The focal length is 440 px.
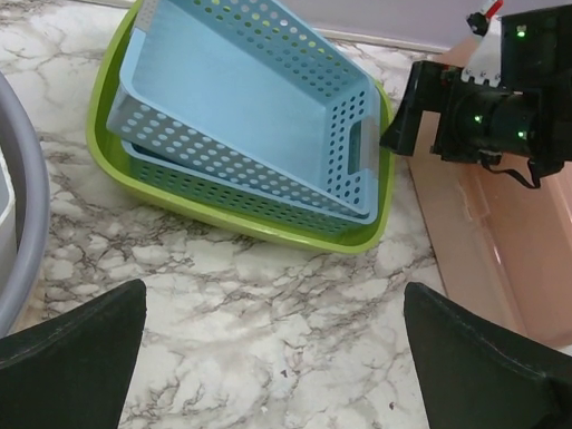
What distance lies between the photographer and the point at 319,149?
60.3 centimetres

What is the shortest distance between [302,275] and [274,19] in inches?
12.19

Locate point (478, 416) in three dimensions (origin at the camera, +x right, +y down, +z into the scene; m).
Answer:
(0.040, 0.042, 0.087)

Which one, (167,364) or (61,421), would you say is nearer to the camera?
(61,421)

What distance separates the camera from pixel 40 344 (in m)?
0.09

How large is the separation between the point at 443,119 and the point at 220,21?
283mm

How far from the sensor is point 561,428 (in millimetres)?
60

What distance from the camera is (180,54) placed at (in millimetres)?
495

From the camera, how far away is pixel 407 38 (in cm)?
80.3

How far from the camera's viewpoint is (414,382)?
1.848 ft

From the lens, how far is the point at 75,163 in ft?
1.61

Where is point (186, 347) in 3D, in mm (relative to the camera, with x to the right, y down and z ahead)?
(-108, 144, 469)

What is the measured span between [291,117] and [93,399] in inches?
20.30

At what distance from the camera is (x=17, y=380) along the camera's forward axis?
79mm

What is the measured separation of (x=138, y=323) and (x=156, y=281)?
355mm

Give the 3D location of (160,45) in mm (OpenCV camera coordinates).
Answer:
(-135, -182, 479)

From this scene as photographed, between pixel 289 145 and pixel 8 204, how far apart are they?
41.8 centimetres

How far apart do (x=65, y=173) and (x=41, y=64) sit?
14.0cm

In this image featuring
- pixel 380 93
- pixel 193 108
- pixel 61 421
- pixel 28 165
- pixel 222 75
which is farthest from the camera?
pixel 380 93

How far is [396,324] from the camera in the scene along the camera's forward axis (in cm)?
58.4

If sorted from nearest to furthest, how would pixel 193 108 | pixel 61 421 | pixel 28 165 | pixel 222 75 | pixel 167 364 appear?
1. pixel 61 421
2. pixel 28 165
3. pixel 167 364
4. pixel 193 108
5. pixel 222 75

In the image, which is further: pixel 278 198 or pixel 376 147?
pixel 376 147

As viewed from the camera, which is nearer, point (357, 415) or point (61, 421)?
point (61, 421)
